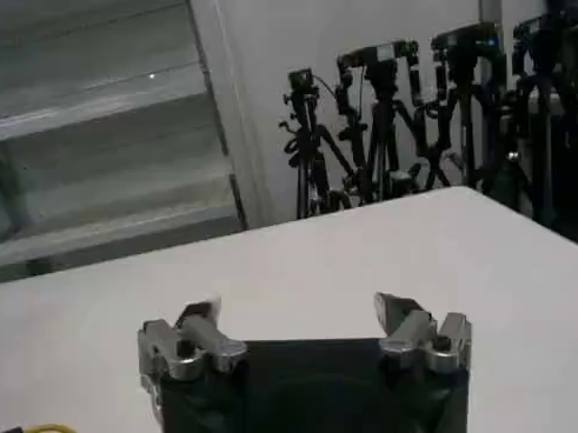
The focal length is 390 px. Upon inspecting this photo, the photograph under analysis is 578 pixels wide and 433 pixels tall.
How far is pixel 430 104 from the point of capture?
54.59 inches

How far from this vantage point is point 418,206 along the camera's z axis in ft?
2.15

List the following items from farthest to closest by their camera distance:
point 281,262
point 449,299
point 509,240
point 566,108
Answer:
point 566,108
point 281,262
point 509,240
point 449,299

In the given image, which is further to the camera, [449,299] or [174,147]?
[174,147]

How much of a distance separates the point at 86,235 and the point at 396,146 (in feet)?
3.39

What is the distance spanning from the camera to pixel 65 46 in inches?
55.49

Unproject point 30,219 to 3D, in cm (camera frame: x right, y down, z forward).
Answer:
(-102.2, 1.2, 153.3)

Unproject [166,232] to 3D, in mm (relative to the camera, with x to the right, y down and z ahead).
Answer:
(-471, 62, 1504)

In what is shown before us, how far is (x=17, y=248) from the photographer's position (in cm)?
124.0

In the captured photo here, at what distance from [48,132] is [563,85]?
1.74 metres

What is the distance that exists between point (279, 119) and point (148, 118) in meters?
0.51

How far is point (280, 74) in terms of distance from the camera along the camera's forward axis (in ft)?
5.26

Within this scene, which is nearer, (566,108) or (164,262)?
(164,262)

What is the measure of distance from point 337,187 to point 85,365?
48.02 inches

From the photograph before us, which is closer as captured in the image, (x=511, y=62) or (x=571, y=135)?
(x=571, y=135)

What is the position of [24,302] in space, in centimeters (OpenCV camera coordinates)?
(-43.4, 14.1, 63.3)

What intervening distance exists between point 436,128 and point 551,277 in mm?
1203

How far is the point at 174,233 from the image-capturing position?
1.51 metres

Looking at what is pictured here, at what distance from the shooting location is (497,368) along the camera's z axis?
0.30 m

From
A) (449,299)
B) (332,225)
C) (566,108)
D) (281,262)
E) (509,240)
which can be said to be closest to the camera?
(449,299)

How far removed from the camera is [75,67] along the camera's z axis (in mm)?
1431

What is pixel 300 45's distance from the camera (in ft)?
5.19

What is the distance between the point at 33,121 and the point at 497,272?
3.886 feet
